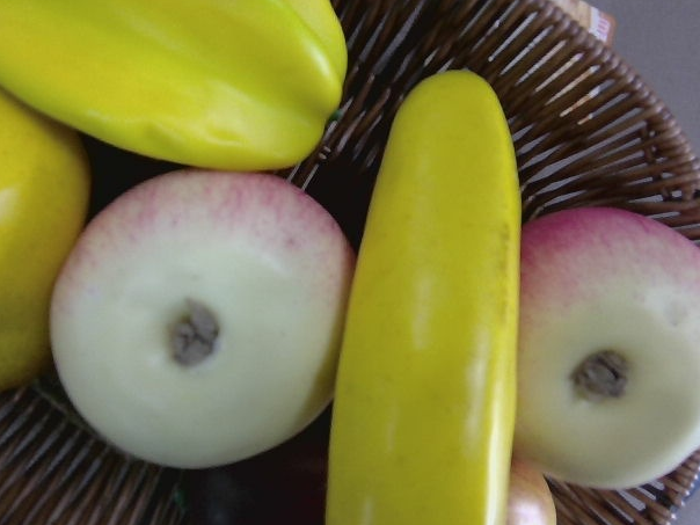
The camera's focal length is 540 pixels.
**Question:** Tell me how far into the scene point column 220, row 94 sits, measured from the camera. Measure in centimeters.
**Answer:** Roughly 12.4 cm from the viewpoint.

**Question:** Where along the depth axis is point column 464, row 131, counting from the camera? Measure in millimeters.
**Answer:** 129 mm.

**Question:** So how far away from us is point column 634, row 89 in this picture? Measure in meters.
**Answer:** Estimated at 0.162 m.

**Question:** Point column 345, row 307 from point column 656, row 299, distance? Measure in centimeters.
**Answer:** Roughly 7.7 cm in a straight line.

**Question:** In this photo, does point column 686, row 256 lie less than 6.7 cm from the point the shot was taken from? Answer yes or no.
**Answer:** no

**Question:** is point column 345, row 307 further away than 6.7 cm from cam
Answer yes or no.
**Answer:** yes

